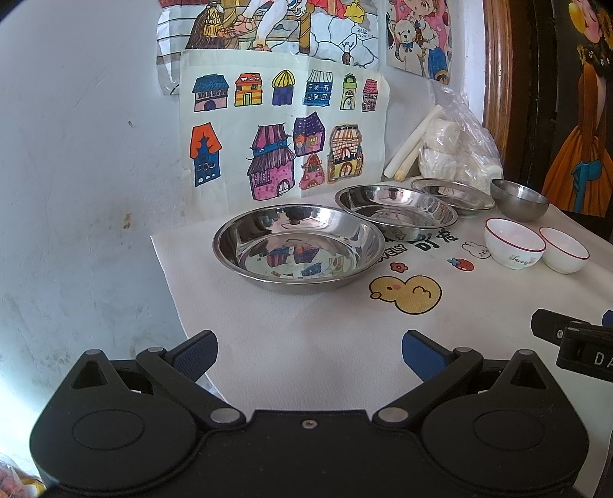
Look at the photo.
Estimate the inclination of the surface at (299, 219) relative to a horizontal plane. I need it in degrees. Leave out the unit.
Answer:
62
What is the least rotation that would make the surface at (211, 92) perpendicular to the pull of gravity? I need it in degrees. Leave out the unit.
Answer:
89
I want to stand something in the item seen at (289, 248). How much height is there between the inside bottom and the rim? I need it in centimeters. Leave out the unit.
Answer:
3.1
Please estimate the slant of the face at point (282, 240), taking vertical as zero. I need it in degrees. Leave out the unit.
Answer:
78
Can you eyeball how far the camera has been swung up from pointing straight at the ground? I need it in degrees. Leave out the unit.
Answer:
61
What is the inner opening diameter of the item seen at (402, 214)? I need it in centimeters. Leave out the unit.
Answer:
14.7
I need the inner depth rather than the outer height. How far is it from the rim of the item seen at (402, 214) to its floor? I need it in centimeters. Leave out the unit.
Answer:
2.1
